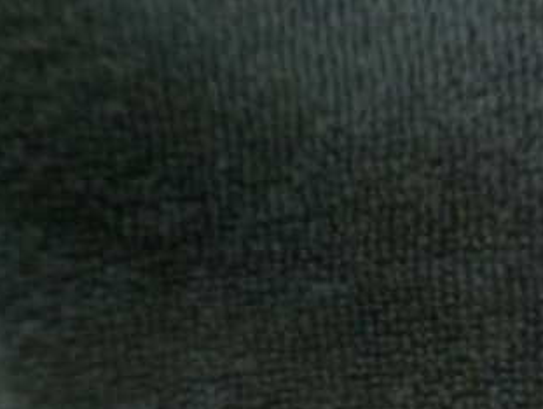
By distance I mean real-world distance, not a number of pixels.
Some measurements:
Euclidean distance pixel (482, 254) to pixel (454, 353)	1.6 cm
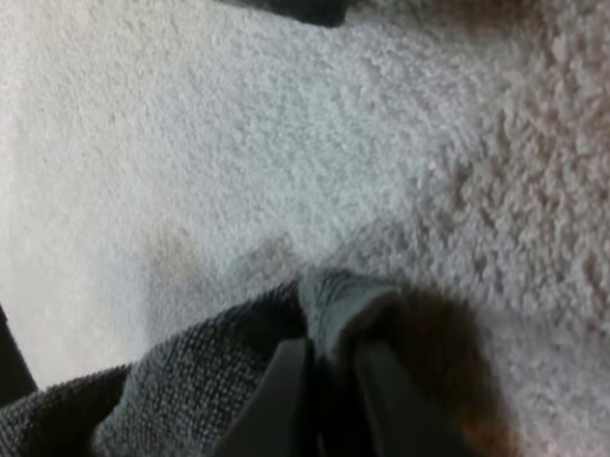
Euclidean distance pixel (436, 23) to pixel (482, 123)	2.2 cm
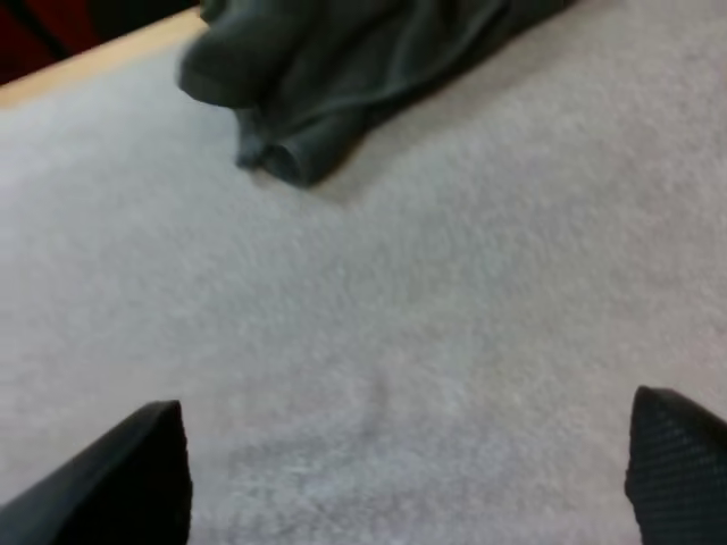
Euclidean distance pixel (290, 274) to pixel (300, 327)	4.5 cm
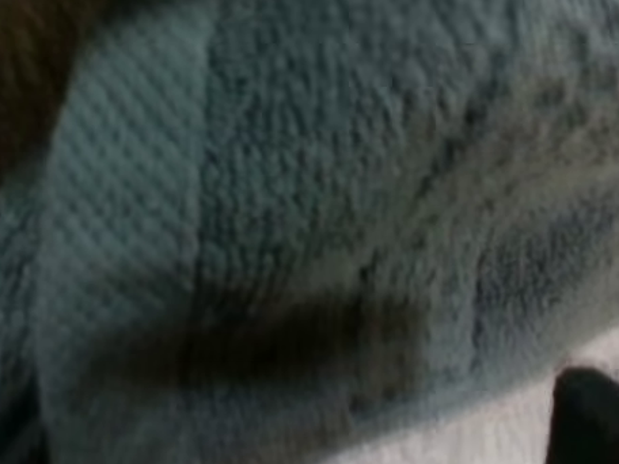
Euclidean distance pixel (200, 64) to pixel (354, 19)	1.9 cm
